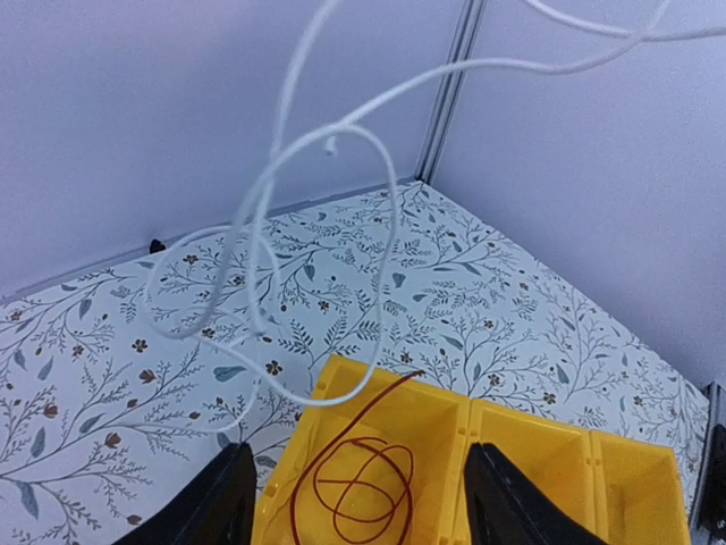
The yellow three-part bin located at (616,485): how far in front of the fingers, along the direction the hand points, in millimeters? 115 mm.
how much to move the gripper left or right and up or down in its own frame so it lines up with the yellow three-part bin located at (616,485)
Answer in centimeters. Right by 27.4 cm; down by 25.5 cm.
